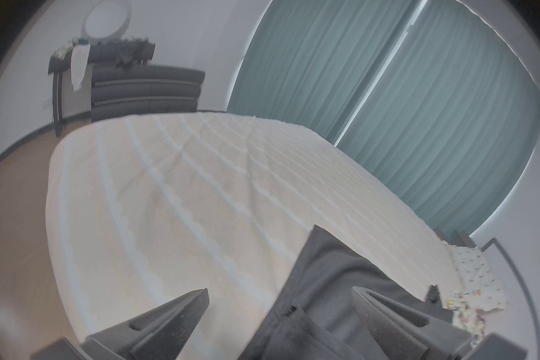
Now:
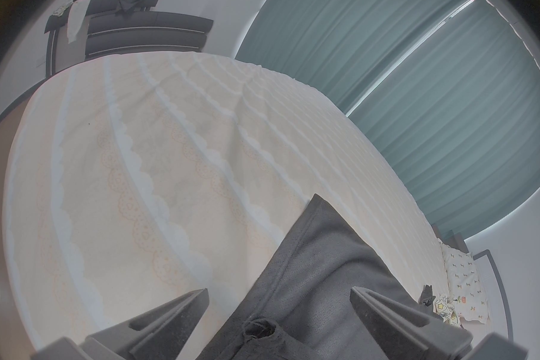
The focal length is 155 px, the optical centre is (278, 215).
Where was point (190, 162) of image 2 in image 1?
[226, 213]
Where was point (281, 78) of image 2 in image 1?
[274, 125]
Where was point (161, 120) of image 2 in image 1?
[196, 181]
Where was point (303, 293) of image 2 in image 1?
[316, 293]
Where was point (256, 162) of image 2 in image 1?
[269, 207]
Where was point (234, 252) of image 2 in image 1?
[265, 270]
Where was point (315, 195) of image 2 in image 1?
[315, 225]
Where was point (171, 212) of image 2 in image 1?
[221, 248]
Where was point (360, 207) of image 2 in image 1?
[354, 228]
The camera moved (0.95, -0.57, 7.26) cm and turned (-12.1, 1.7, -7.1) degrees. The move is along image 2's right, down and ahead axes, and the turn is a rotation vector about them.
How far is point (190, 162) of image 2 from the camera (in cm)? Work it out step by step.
In image 1: (226, 213)
Lens distortion: too large to triangulate
Depth: about 14.0 cm
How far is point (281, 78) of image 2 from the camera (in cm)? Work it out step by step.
In image 1: (274, 125)
Lens distortion: too large to triangulate
Depth: about 54.8 cm
